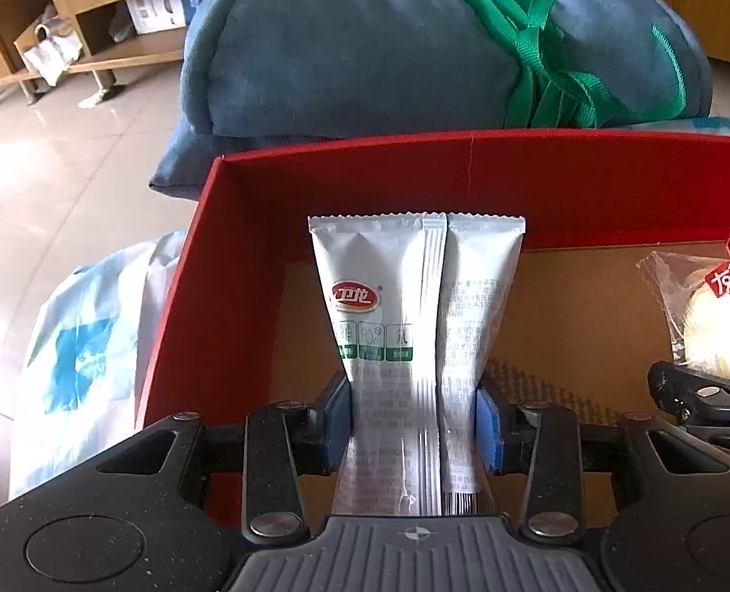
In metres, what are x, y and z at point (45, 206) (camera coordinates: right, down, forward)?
(-0.635, -0.164, 0.758)

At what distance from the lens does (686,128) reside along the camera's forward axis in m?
0.246

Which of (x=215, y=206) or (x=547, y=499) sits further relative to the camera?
(x=215, y=206)

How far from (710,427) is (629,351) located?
10.0cm

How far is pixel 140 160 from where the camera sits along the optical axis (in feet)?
2.523

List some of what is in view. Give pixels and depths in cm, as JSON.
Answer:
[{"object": "red box", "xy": [499, 165], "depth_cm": 19.0}, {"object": "silver packet", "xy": [411, 317], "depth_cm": 14.2}]

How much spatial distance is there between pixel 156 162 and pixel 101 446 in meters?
0.676

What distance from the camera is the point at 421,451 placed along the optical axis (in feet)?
0.426

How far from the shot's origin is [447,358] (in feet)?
0.446

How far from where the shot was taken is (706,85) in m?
0.240

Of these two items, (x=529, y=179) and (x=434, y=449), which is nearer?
(x=434, y=449)

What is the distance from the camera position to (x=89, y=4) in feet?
2.265

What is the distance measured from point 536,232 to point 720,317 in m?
0.113

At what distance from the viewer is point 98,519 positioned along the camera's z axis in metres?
0.058

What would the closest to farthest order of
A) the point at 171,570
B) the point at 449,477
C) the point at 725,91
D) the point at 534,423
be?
the point at 171,570 < the point at 534,423 < the point at 449,477 < the point at 725,91

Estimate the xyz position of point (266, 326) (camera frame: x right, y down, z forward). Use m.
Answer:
(-0.047, 0.015, 0.219)

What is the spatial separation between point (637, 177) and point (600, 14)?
165 millimetres

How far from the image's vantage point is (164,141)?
78.6cm
